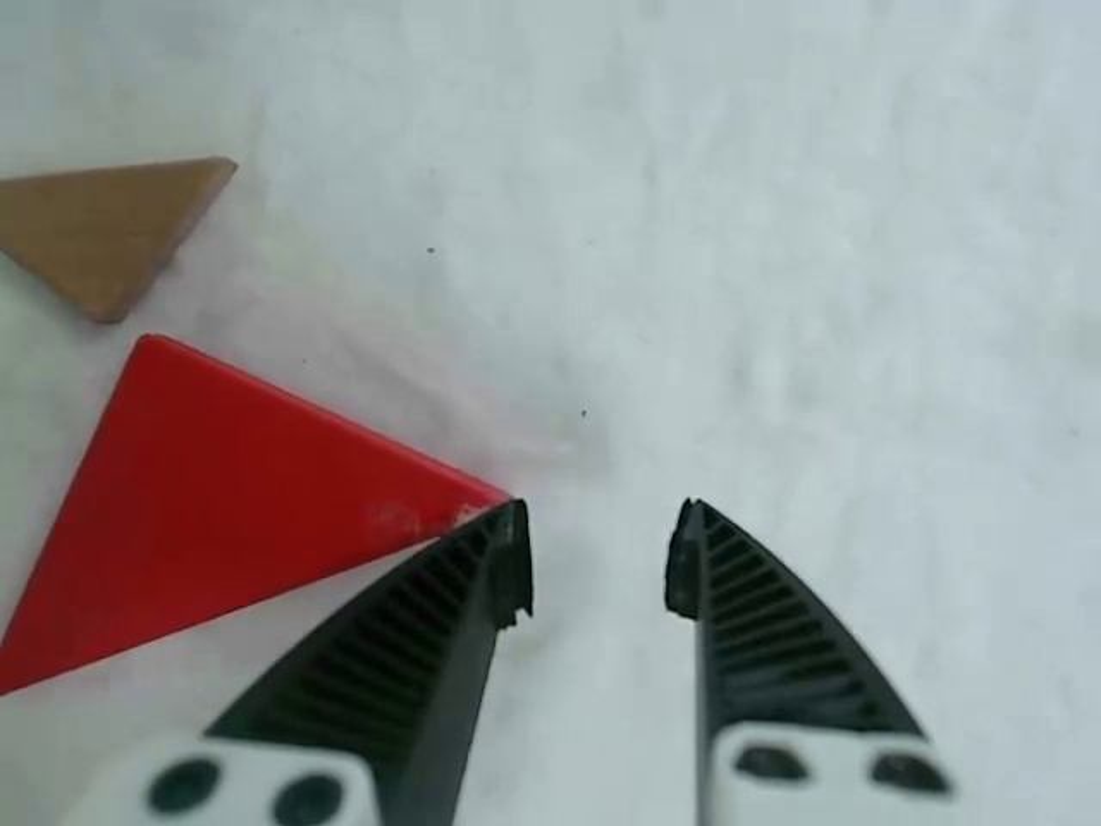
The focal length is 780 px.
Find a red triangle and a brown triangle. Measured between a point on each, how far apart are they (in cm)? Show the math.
Red triangle: pixel (224, 491), depth ≈ 14.0 cm
Brown triangle: pixel (93, 231), depth ≈ 14.0 cm
Difference across the image ≈ 5.2 cm
Depth difference = 14.0 - 14.0 = 0.0 cm
Straight-line distance = sqrt(difference across the image^2 + depth difference^2) = sqrt(5.2^2 + 0.0^2) = 5.2 cm
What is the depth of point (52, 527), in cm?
13.9
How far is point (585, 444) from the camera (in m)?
0.150
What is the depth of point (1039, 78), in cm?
15.6
